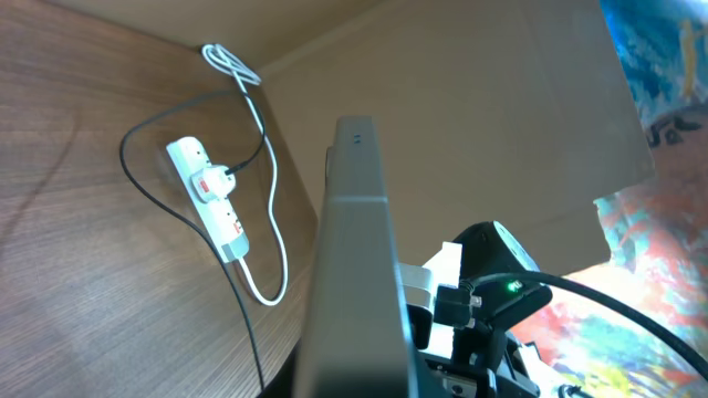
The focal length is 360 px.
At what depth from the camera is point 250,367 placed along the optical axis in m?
0.06

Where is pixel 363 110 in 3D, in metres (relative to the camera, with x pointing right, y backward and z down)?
(0.020, -0.866, -0.216)

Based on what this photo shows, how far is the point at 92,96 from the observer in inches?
17.39

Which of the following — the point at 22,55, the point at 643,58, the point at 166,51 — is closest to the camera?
the point at 22,55

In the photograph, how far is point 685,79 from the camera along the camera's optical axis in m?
1.89

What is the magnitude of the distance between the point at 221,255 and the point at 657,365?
2.77m

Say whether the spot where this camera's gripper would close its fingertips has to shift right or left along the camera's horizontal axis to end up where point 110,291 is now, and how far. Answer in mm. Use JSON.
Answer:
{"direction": "left", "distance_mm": 258}

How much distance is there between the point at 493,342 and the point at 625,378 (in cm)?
272.3

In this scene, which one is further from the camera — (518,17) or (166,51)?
(518,17)

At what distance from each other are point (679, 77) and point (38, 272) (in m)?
2.66

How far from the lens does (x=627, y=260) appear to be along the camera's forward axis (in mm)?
2114

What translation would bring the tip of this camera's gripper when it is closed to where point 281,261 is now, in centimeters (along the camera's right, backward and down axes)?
(-14.5, -61.8, 8.9)

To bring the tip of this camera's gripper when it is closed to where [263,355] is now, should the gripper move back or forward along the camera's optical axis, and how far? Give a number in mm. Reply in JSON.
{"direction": "back", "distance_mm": 28}

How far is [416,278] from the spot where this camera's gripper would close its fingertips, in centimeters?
7.8

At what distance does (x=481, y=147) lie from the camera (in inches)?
32.66

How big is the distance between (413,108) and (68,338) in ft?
2.41

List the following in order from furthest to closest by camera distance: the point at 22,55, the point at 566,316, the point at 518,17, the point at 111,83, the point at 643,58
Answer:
the point at 566,316 > the point at 643,58 > the point at 518,17 > the point at 111,83 > the point at 22,55

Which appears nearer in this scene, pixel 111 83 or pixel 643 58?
pixel 111 83

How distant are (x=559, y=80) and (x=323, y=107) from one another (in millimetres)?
532

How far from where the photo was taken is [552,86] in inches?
30.44

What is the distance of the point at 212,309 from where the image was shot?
1.644ft

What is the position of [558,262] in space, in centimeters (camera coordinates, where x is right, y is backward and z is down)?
(48.7, -85.5, 15.1)

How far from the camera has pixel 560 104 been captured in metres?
0.78

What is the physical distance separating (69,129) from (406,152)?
2.117ft

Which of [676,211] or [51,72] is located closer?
[51,72]

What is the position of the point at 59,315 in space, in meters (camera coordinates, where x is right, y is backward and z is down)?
(-0.271, -0.325, 0.106)

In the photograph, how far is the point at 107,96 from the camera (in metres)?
0.46
